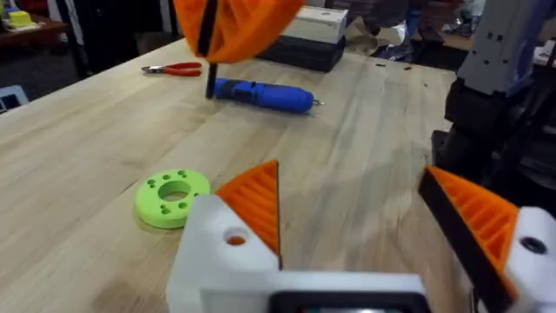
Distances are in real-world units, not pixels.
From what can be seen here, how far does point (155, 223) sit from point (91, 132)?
0.831 feet

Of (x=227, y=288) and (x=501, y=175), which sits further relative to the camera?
(x=501, y=175)

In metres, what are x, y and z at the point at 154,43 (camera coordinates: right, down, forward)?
(-0.877, -0.837, 2.288)

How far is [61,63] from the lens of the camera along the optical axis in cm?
304.9

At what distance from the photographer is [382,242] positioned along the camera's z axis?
36.6 cm

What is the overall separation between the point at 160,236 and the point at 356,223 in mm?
229

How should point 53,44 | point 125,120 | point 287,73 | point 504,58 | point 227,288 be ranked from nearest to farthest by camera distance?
1. point 227,288
2. point 504,58
3. point 125,120
4. point 287,73
5. point 53,44

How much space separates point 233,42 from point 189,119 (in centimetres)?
44.8

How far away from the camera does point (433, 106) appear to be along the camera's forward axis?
2.225 feet

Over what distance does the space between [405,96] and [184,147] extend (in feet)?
1.64

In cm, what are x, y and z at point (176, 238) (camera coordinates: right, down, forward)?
(-10.9, 8.7, 35.0)

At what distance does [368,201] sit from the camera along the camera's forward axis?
1.381ft

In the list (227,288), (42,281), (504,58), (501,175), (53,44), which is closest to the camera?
(227,288)

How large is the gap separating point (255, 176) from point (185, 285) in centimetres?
7.1

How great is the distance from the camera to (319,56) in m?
0.77

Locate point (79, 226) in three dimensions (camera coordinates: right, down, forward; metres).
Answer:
(-0.220, 0.075, 0.355)

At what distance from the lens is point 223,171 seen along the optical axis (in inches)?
17.74

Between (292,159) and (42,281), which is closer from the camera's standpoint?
(42,281)

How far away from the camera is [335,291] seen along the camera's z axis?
10.2 centimetres

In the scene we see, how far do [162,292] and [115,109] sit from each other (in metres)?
0.40

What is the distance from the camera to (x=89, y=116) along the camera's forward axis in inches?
21.54

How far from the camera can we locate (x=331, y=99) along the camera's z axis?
67.0 cm

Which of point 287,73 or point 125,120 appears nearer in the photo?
point 125,120
